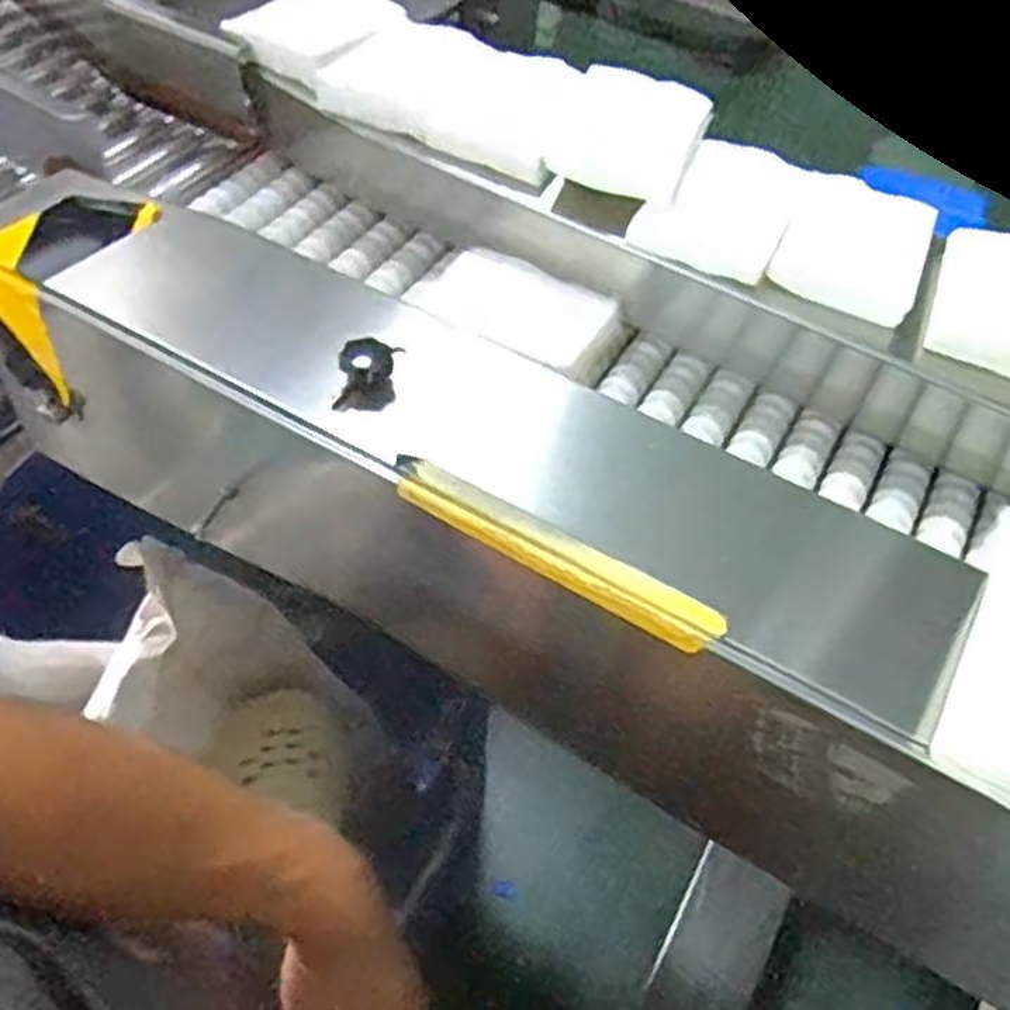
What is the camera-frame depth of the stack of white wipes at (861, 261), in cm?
49.3
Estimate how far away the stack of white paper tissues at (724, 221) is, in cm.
50.6
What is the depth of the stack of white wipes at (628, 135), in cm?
52.0
